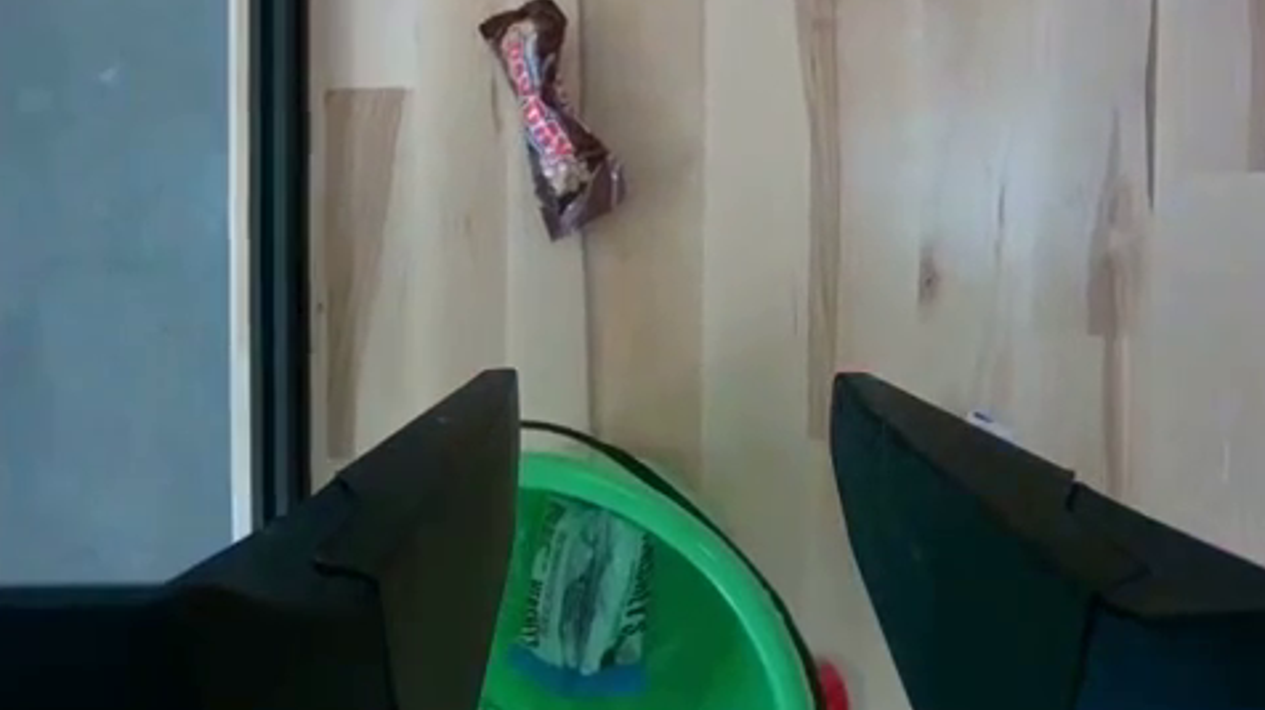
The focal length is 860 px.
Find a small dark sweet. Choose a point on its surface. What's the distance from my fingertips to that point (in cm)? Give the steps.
Where the fingertips would meet: pixel (680, 408), depth: about 11.0 cm
Small dark sweet: pixel (578, 171), depth: about 35.4 cm
Forward = object depth - fingertip depth = 35.4 - 11.0 = 24.4 cm
Right of the fingertips: about -1.9 cm
Down from the fingertips: about -5.4 cm
Distance = sqrt(forward^2 + right^2 + down^2) = sqrt(24.4^2 + (-1.9)^2 + (-5.4)^2) = 25.1 cm
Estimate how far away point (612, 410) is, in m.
0.378
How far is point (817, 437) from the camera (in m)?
0.361
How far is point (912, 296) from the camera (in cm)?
35.2
